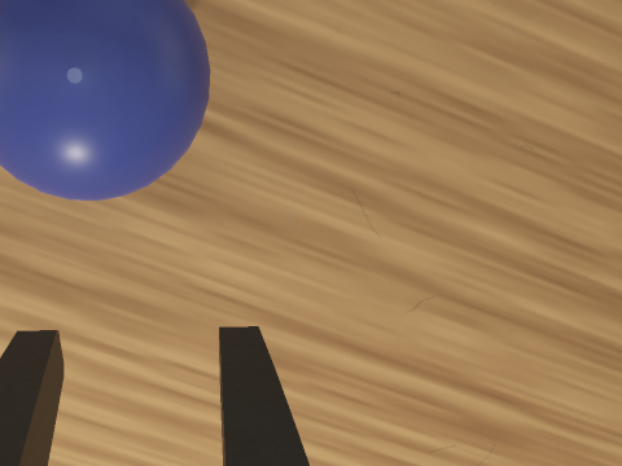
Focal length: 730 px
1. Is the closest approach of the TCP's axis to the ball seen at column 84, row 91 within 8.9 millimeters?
Nope.
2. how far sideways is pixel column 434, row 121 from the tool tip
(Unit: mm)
92 millimeters to the right.
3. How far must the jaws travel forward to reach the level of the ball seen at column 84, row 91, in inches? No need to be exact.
About 3 inches.
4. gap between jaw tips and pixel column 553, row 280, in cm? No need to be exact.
About 21 centimeters.
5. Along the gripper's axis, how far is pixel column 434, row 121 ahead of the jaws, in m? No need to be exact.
About 0.15 meters.
